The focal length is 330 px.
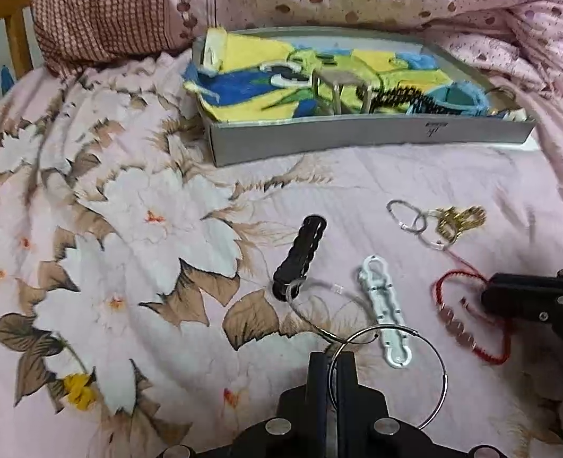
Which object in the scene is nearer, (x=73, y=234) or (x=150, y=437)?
(x=150, y=437)

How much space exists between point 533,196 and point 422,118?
0.12 metres

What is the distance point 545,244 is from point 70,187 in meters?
0.36

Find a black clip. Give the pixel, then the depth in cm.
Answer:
(300,253), 17.3 cm

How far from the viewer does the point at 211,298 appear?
0.16 meters

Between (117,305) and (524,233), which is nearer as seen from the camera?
(117,305)

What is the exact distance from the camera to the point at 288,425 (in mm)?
73

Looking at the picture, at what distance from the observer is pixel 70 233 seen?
0.18m

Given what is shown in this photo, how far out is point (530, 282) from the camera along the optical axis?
0.13 metres

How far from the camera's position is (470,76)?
0.36m

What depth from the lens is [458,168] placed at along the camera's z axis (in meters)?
0.24

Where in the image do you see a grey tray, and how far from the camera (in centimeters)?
(367, 135), 24.2 centimeters

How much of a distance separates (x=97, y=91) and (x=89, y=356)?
352 mm

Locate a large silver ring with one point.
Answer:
(439, 371)

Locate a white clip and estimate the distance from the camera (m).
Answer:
(387, 316), 0.148 m

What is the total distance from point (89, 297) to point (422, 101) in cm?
30.8

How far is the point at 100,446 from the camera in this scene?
0.10m

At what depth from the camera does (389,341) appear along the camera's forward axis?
138 millimetres

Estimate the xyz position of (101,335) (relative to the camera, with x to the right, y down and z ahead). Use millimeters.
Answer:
(-92, 48, 139)

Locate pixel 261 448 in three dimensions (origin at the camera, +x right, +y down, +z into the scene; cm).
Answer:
(-0.6, 5.1, 6.5)

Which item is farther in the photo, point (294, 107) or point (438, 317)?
point (294, 107)
